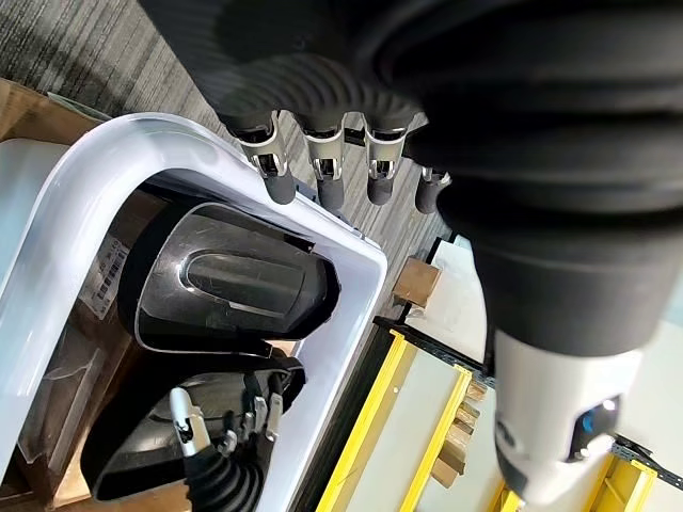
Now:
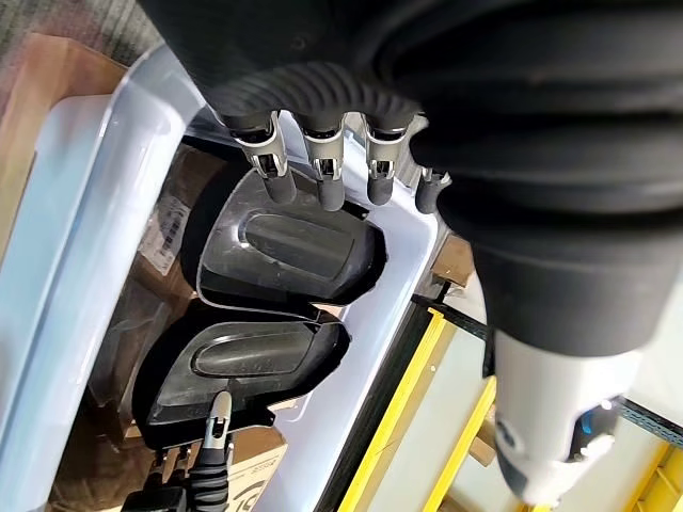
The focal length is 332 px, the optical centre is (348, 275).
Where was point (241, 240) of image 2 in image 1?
[184, 282]
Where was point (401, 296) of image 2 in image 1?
[356, 326]
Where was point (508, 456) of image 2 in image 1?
on the gripper
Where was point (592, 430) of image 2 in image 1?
on the gripper
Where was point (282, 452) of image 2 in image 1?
hidden
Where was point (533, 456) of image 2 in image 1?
on the gripper
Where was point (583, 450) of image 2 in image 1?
on the gripper
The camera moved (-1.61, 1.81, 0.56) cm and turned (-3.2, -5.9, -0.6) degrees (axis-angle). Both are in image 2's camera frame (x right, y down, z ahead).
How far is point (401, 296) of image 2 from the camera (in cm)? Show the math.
Match in image 1: (356, 326)
Lens distortion: small
With the camera's turn undone = (356, 326) rotated by (3.2, 5.9, 0.6) degrees = (390, 308)
Shift in y = 308 − 296 = 12 px
Pixels from centre = 308 − 275 = 33 px
Depth = (focal length × move down − pixels from centre × move ahead) / shift = (332 × 1.81 − 33 × 0.56) / 12 = (600.92 − 18.48) / 12 = 582.44 / 12 = 48.5 cm
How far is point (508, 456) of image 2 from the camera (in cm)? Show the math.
Match in image 1: it moves with the camera, so can't triangulate
Depth ≈ 7.5 cm
